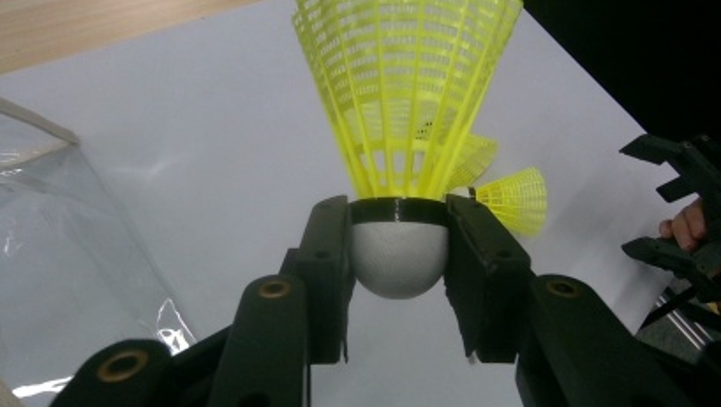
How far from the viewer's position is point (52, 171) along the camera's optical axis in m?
0.280

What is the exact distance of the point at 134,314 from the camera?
0.260 meters

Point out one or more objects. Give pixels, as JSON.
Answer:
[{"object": "held shuttlecock", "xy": [401, 125]}]

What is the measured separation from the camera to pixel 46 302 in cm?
24.9

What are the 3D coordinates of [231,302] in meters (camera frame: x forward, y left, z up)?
(0.281, 0.095, -0.073)

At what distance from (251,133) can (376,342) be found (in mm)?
208

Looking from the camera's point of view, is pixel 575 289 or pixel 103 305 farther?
pixel 103 305

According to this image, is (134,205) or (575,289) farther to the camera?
(134,205)

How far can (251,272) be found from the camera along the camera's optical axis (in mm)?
294

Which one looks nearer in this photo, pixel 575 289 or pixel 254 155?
pixel 575 289

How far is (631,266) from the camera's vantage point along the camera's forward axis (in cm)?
40.2

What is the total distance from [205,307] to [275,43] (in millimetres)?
265

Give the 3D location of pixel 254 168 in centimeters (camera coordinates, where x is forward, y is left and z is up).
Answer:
(32.8, 9.1, 3.0)

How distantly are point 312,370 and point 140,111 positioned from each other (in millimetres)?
252

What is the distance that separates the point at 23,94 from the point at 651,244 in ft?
1.630

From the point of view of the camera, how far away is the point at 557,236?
39.1 cm

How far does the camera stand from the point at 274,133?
34.7 centimetres

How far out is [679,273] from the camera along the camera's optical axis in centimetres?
29.2
